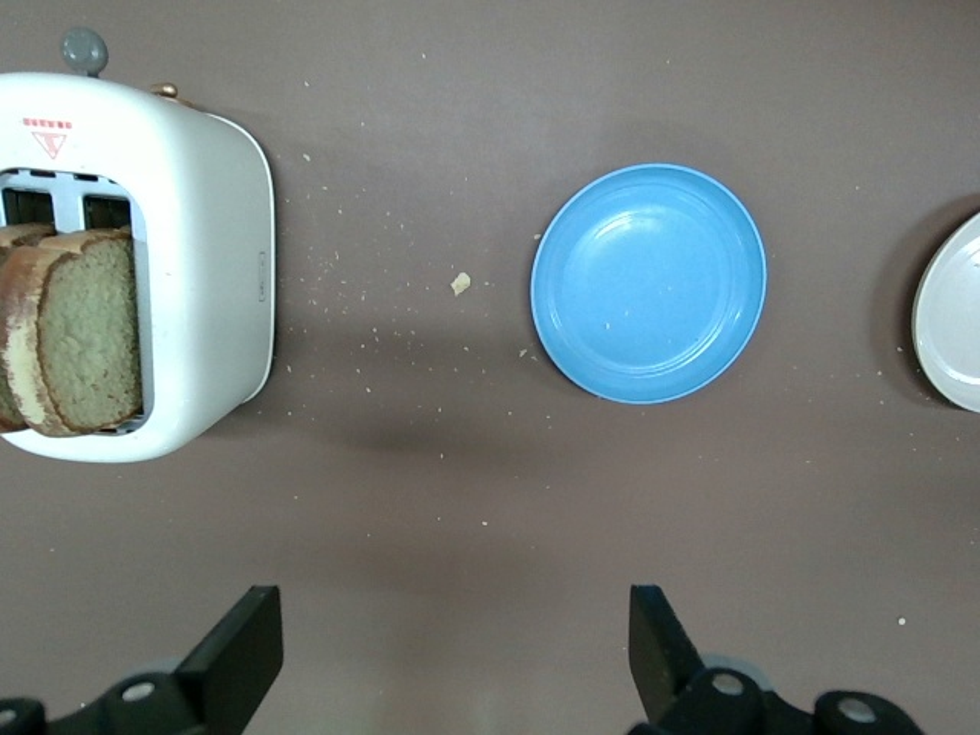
If the toaster were slid right in the camera's view with the gripper held still, would the two get closer? yes
Suppose the picture is shown in a mirror. Does the blue plate near <648, 276> then appear on the right? no
Which side of the gripper, right or left, faces toward the toaster in the camera image? left
